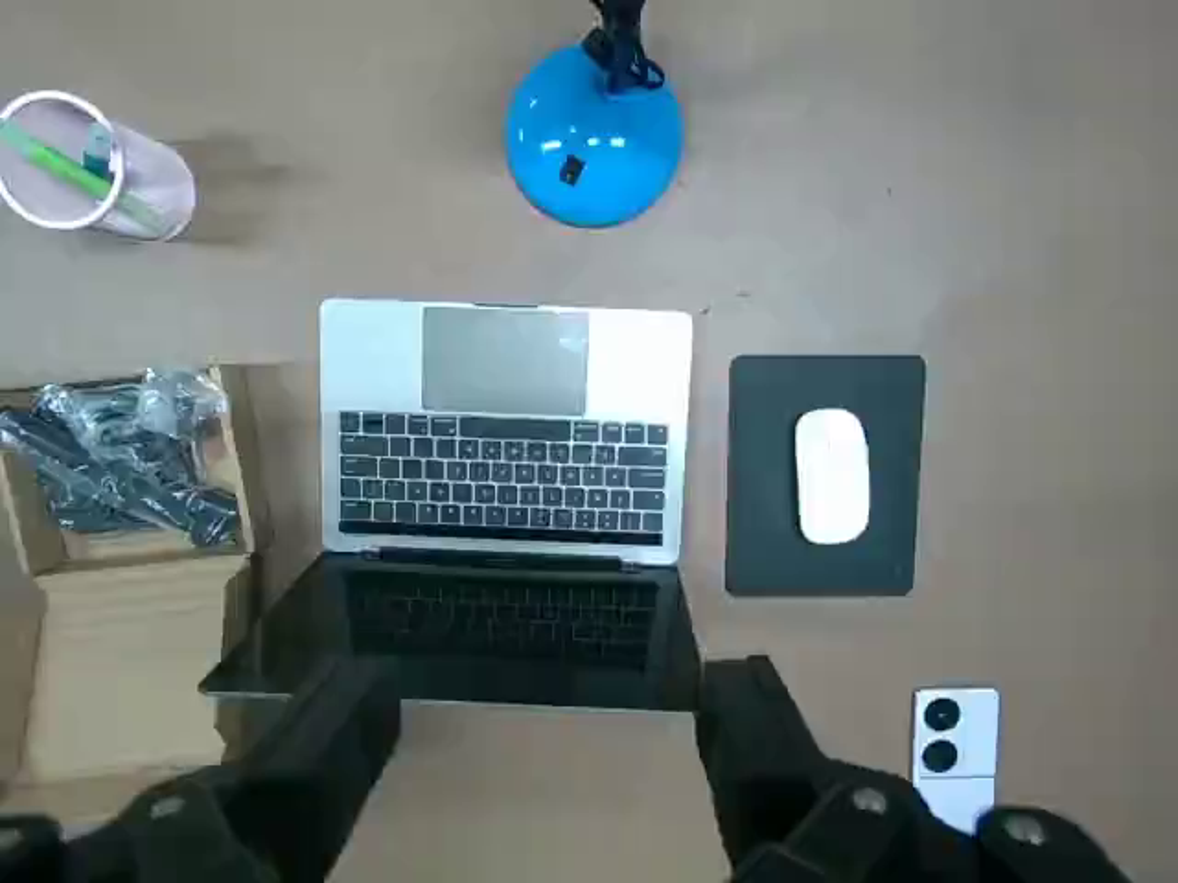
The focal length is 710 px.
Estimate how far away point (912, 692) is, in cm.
62.8
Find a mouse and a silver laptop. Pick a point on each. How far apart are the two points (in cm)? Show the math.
Mouse: pixel (829, 433), depth ≈ 57.8 cm
Silver laptop: pixel (512, 431), depth ≈ 59.3 cm
Difference in the image plane ≈ 25.9 cm
Depth difference = 59.3 - 57.8 = 1.5 cm
Total distance = √(difference in the image plane² + depth difference²) = √(25.9² + 1.5²) = 25.9 cm
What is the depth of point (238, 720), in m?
0.542
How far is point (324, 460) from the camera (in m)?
0.599
